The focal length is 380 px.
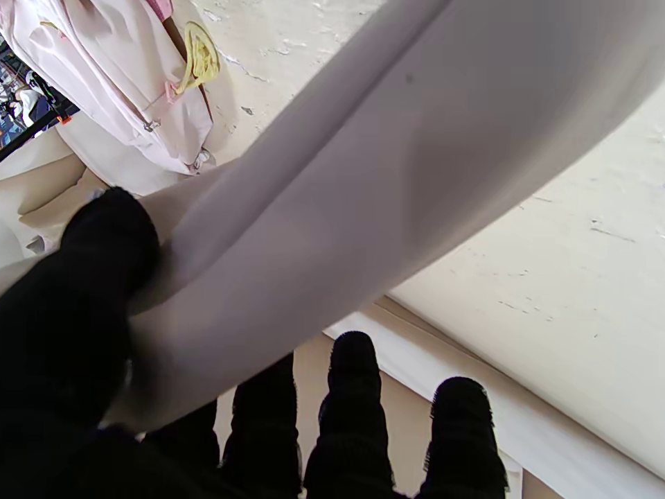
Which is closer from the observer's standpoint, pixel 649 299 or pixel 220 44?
pixel 649 299

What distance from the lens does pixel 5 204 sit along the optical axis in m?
0.72

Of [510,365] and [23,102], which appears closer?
[510,365]

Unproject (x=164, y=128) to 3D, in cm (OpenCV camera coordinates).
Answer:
(-17.9, -13.0, 38.3)

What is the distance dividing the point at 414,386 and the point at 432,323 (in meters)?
0.08

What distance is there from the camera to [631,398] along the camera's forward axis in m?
0.32

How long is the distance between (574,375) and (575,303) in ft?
0.35

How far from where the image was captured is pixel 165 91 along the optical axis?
1.177 feet

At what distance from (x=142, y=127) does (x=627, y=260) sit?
39.9cm

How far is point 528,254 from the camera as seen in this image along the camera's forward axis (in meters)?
0.27

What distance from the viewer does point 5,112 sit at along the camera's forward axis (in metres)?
2.81

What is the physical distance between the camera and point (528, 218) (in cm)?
24.8

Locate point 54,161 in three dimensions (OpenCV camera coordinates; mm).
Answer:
(-639, -204, 784)

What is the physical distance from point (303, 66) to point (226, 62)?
0.361ft

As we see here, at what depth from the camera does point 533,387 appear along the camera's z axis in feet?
1.35

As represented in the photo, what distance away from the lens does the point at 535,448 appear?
387 mm

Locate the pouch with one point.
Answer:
(400, 173)

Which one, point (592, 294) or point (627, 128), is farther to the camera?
point (592, 294)

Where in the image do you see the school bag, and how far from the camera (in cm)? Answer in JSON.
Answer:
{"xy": [122, 90], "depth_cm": 33.0}
